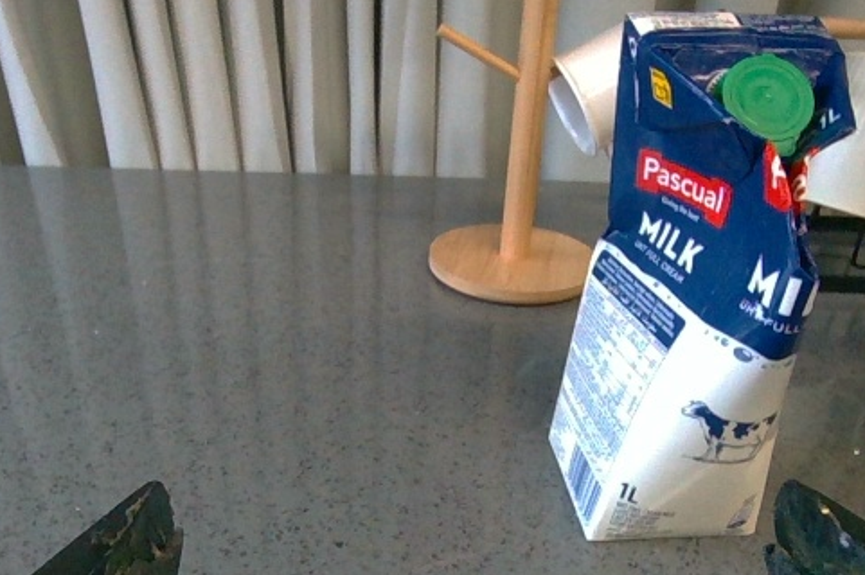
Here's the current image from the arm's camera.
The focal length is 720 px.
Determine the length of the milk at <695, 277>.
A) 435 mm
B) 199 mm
B
